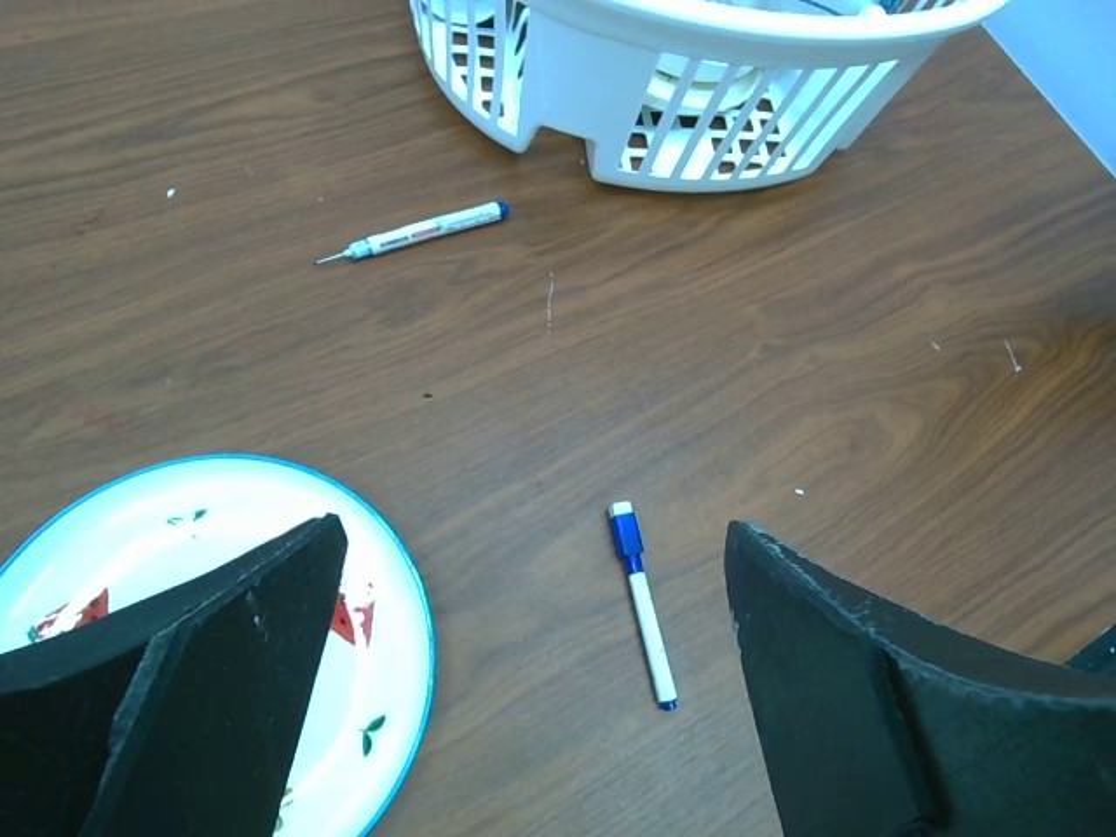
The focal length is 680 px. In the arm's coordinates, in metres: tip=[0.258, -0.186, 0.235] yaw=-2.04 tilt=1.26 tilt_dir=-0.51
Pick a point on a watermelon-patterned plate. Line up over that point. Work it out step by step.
Watermelon-patterned plate: at (164, 523)
Spot straight below the gripper: (482, 644)
Gap right in the image: about -0.159 m
Gap up in the image: about 0.051 m
Image right, in the arm's axes = (cos(yaw), sin(yaw)) = (cos(-2.04), sin(-2.04)) = (-0.452, -0.892)
Image up, in the arm's axes = (-sin(yaw), cos(yaw)) = (0.892, -0.452)
Move = gap right * image right + gap up * image up = -0.159 * (-0.452, -0.892) + 0.051 * (0.892, -0.452) = (0.117, 0.119) m
Target = tip + move = (0.258, -0.186) + (0.117, 0.119) = (0.375, -0.067) m
Length of the move = sqrt(0.117^2 + 0.119^2) = 0.167 m
Lined up before moving (within 0.02 m)? 0.167 >= 0.02, so no
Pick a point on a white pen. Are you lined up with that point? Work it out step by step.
White pen: at (494, 210)
Spot straight below the gripper: (482, 644)
Gap right in the image: about -0.008 m
Gap up in the image: about 0.267 m
Image right, in the arm's axes = (cos(yaw), sin(yaw)) = (cos(-2.04), sin(-2.04)) = (-0.452, -0.892)
Image up, in the arm's axes = (-sin(yaw), cos(yaw)) = (0.892, -0.452)
Move = gap right * image right + gap up * image up = -0.008 * (-0.452, -0.892) + 0.267 * (0.892, -0.452) = (0.242, -0.114) m
Target = tip + move = (0.258, -0.186) + (0.242, -0.114) = (0.500, -0.300) m
Length of the move = sqrt(0.242^2 + (-0.114)^2) = 0.268 m
Lined up (within 0.02 m)? 0.268 >= 0.02, so no
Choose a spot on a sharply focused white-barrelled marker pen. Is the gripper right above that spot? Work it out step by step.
Sharply focused white-barrelled marker pen: at (621, 515)
Spot straight below the gripper: (482, 644)
Gap right in the image: about 0.073 m
Gap up in the image: about 0.069 m
Image right, in the arm's axes = (cos(yaw), sin(yaw)) = (cos(-2.04), sin(-2.04)) = (-0.452, -0.892)
Image up, in the arm's axes = (-sin(yaw), cos(yaw)) = (0.892, -0.452)
Move = gap right * image right + gap up * image up = 0.073 * (-0.452, -0.892) + 0.069 * (0.892, -0.452) = (0.029, -0.096) m
Target = tip + move = (0.258, -0.186) + (0.029, -0.096) = (0.287, -0.282) m
Length of the move = sqrt(0.029^2 + (-0.096)^2) = 0.100 m
Lined up (within 0.02 m)? 0.100 >= 0.02, so no
